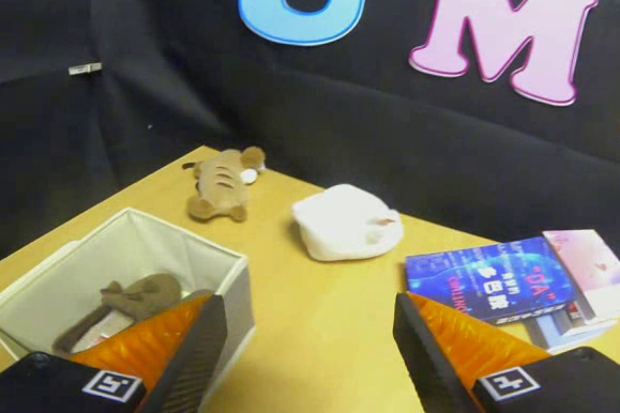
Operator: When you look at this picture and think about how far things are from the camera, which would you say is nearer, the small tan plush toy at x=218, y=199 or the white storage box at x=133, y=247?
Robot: The white storage box.
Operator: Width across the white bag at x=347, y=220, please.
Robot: Around 15.6 centimeters.
